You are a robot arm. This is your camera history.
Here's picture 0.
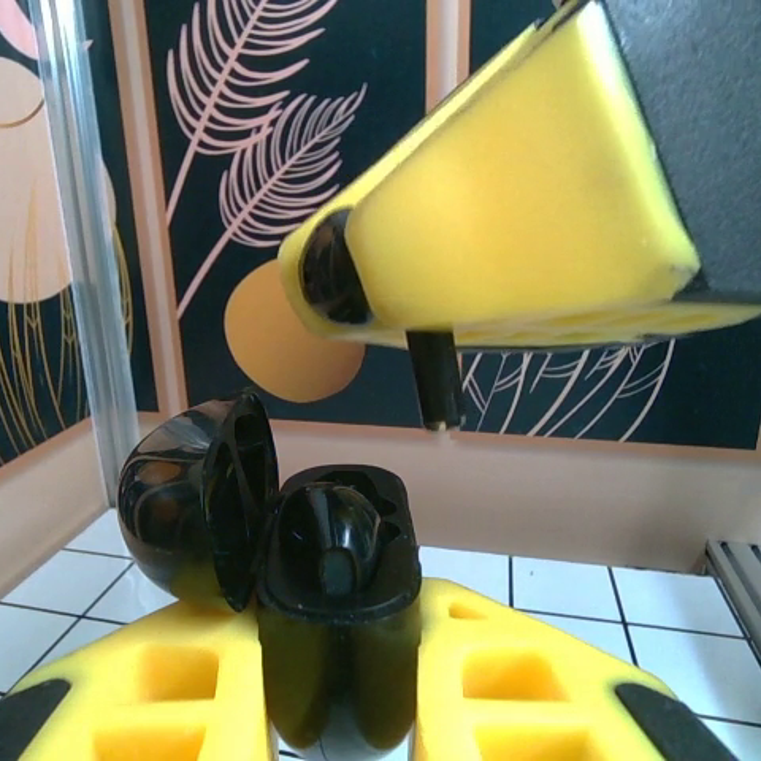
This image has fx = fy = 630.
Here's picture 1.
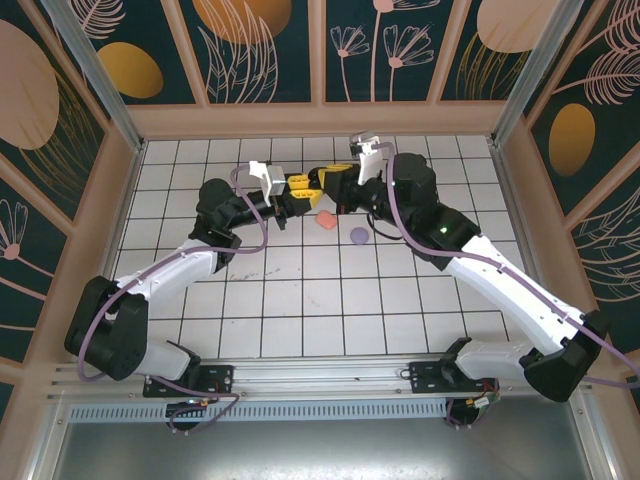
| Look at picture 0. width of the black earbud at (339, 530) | 0.5 inches. |
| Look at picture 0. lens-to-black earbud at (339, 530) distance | 2.9 inches. |
